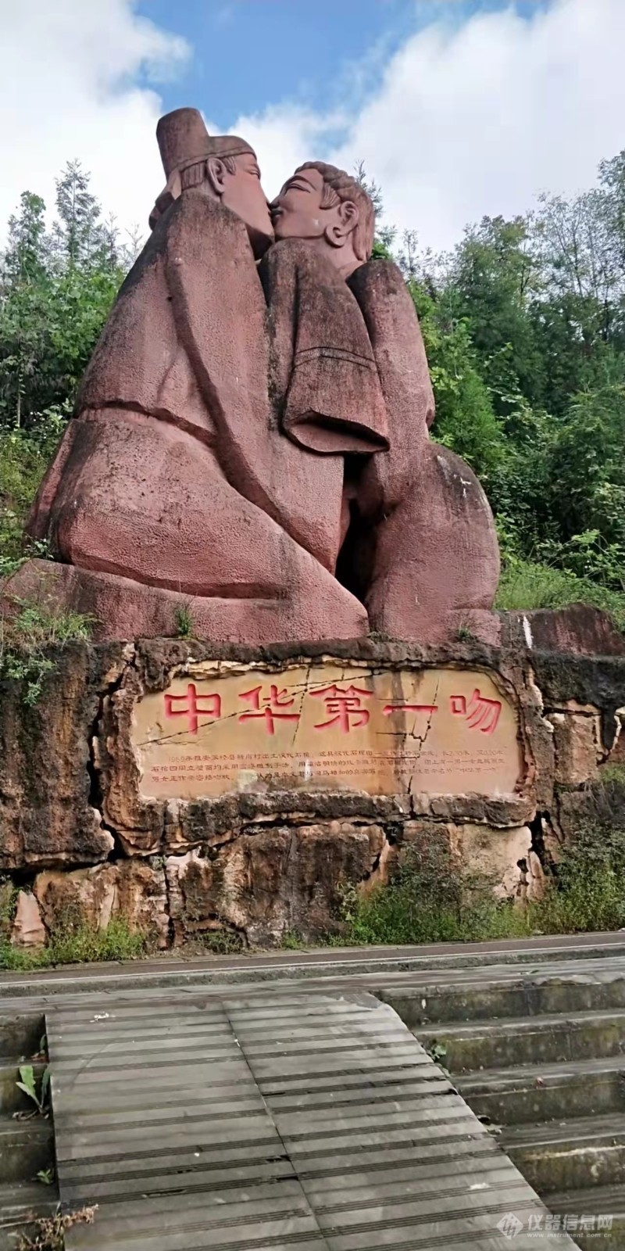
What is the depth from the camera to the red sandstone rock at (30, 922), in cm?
422.3
